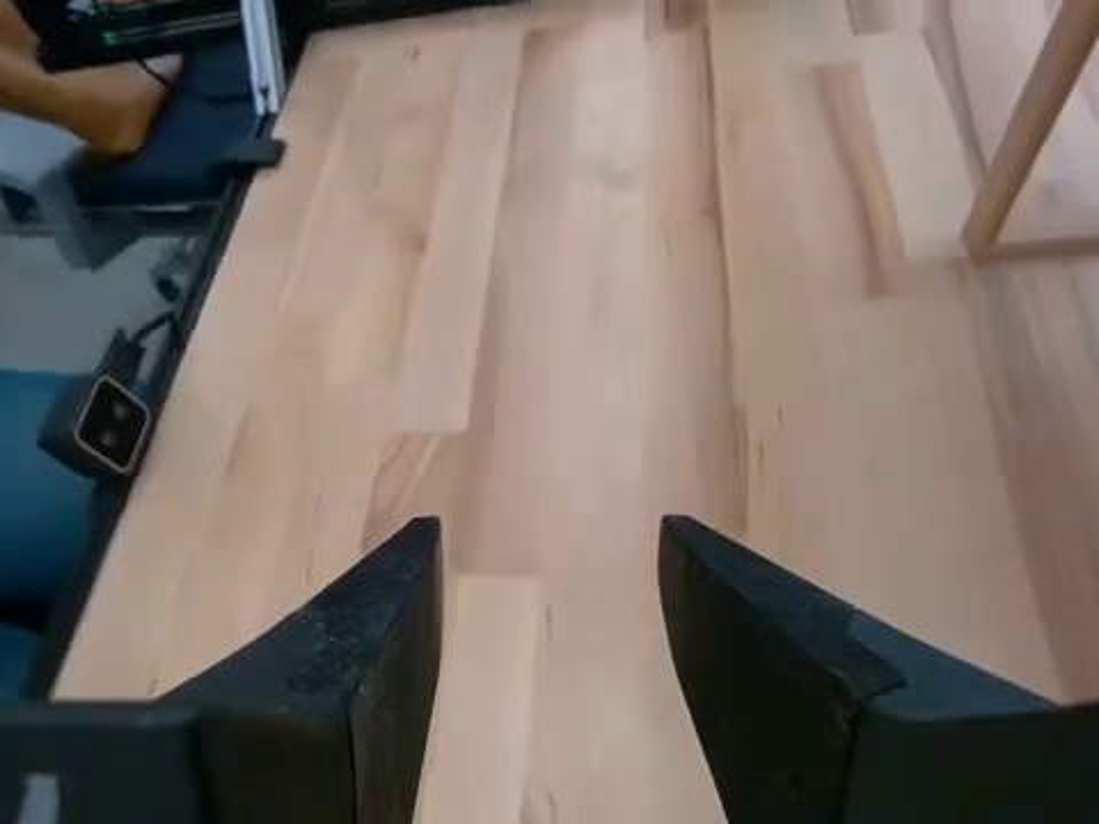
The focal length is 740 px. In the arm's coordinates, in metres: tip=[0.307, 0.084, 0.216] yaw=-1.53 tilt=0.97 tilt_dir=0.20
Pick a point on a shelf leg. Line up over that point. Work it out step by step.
Shelf leg: at (1033, 115)
Spot straight below the gripper: (642, 777)
Error right in the picture ≈ 0.203 m
Error up in the picture ≈ 0.247 m
Picture right, in the arm's axes = (cos(yaw), sin(yaw)) = (cos(-1.53), sin(-1.53)) = (0.041, -0.999)
Picture up, in the arm's axes = (-sin(yaw), cos(yaw)) = (0.999, 0.041)
Move = error right × picture right + error up × picture up = 0.203 × (0.041, -0.999) + 0.247 × (0.999, 0.041) = (0.255, -0.193) m
Goal = tip + move = (0.307, 0.084) + (0.255, -0.193) = (0.562, -0.109) m
Distance to move = √(0.255² + (-0.193)²) = 0.320 m
Already lined up (within 0.02 m)? 0.320 ≥ 0.02, so no
